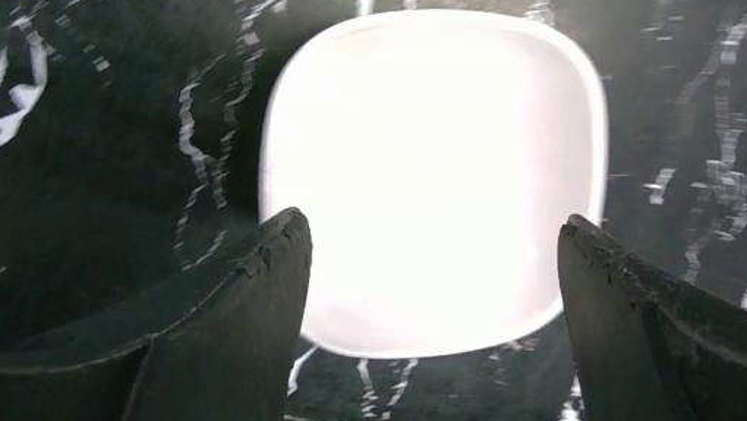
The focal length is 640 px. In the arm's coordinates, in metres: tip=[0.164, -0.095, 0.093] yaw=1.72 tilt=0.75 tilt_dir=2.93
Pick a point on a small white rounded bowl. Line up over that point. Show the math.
Small white rounded bowl: at (432, 184)
Going straight down, the gripper lands at: (389, 187)
Offset right in the image ≈ 0.013 m
Offset up in the image ≈ 0.000 m
Image right, in the arm's axes = (cos(yaw), sin(yaw)) = (cos(1.72), sin(1.72)) = (-0.149, 0.989)
Image up, in the arm's axes = (-sin(yaw), cos(yaw)) = (-0.989, -0.149)
Move = offset right × image right + offset up × image up = 0.013 × (-0.149, 0.989) + 0.000 × (-0.989, -0.149) = (-0.002, 0.013) m
New position = tip + move = (0.164, -0.095) + (-0.002, 0.013) = (0.162, -0.082) m
Length of the move = √((-0.002)² + 0.013²) = 0.013 m
Lined up already (within 0.02 m)? 0.013 < 0.02, so yes
